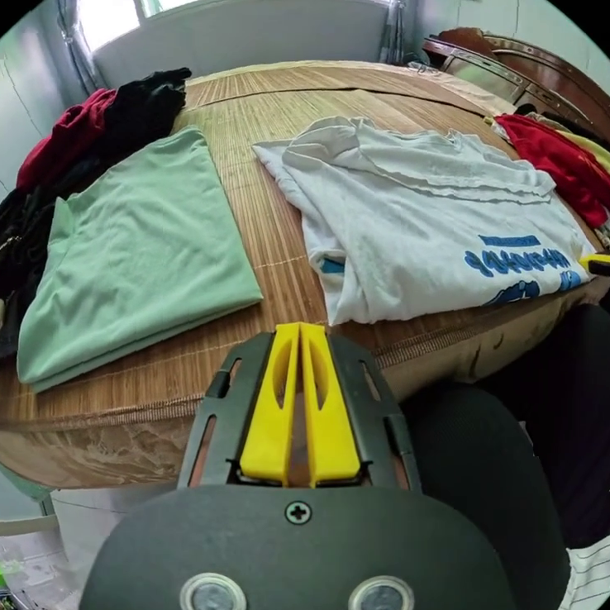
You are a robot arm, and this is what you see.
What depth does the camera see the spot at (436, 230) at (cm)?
It's about 24.0 centimetres away.

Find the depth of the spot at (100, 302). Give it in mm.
I'd estimate 211 millimetres.

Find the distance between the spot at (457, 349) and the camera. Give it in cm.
About 20.6 centimetres.

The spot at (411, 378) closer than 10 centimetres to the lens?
no

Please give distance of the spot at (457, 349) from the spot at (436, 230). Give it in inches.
That's roughly 5.3 inches.

